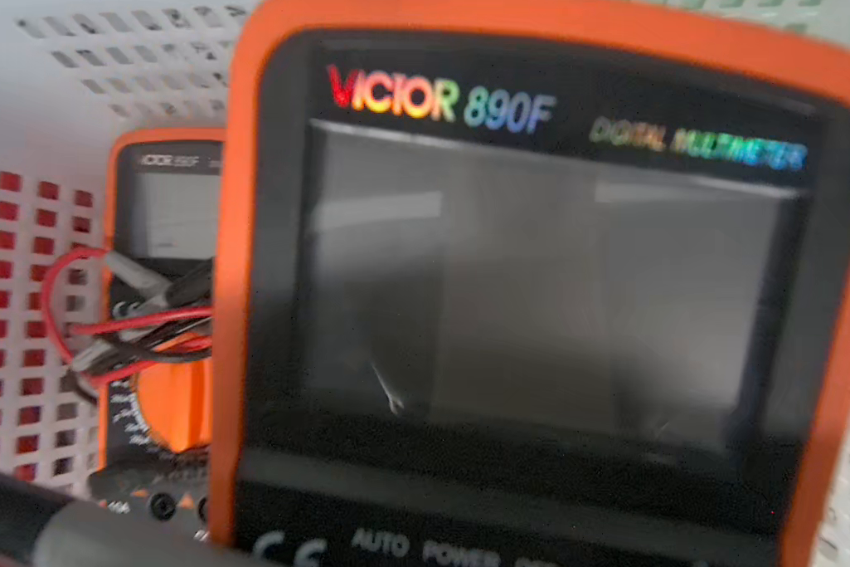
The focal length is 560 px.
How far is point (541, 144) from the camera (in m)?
0.067
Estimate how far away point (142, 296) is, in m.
0.218
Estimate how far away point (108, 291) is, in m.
0.228
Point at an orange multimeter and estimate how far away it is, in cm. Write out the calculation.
Position in the image: (561, 202)
Endpoints: (215, 279), (843, 433)
Apparent span = sqrt((843 - 215)^2 + (433 - 279)^2) = 647 px
True span: about 7.9 cm
Distance = focal length * true span / apparent span = 560 * 7.9 / 647 = 6.8 cm
